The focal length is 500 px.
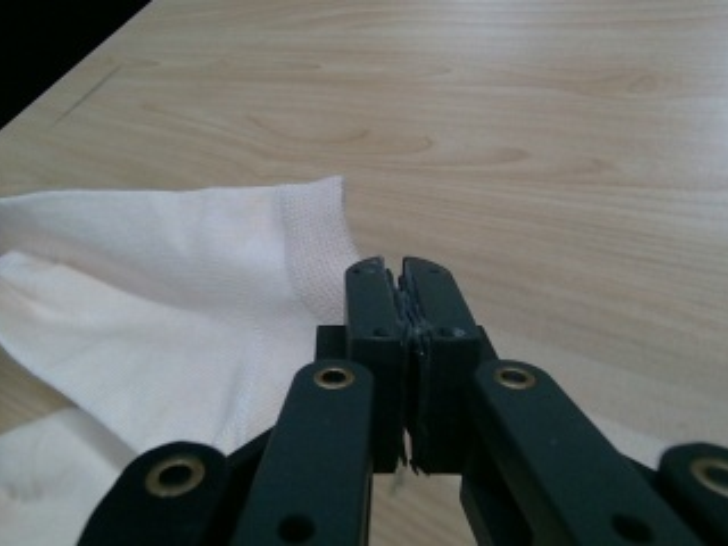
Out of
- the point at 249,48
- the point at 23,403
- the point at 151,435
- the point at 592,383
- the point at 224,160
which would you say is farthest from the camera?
the point at 249,48

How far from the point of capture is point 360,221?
0.802 ft

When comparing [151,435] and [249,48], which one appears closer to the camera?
[151,435]

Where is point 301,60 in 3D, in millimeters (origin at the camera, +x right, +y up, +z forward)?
(-46, 155, 358)

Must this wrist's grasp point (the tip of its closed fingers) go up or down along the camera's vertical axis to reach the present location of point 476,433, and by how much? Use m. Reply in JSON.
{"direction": "down", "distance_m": 0.018}

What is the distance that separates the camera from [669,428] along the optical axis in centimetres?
15.3

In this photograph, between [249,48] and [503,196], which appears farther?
[249,48]

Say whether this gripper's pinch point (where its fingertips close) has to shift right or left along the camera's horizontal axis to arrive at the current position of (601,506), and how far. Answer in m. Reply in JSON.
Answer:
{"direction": "right", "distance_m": 0.017}

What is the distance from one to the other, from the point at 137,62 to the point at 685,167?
0.447 m

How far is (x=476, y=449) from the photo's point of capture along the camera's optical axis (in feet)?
0.245

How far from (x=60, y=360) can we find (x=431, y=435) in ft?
0.643

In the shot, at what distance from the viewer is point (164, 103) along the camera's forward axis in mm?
385

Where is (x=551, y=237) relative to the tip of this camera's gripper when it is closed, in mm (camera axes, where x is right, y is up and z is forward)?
(71, 21, 94)

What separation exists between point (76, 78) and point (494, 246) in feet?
1.515

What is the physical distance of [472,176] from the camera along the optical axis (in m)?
0.240

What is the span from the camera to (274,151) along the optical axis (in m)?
0.301

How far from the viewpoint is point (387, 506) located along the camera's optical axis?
16.3cm

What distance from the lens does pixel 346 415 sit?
6.3 cm

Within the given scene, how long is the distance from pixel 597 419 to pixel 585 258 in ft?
0.213

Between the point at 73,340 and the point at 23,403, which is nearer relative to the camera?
the point at 73,340

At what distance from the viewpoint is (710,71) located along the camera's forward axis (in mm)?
234

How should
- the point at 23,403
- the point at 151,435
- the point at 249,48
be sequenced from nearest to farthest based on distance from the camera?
the point at 151,435, the point at 23,403, the point at 249,48

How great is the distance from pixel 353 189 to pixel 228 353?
4.50 inches

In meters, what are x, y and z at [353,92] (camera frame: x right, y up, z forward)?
(-0.007, 0.115, 0.314)

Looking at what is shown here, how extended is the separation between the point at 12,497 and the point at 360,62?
1.008 feet

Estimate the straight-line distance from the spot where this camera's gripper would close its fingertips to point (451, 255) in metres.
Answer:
0.109

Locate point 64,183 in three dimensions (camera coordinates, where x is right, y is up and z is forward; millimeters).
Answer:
(-221, 66, 358)
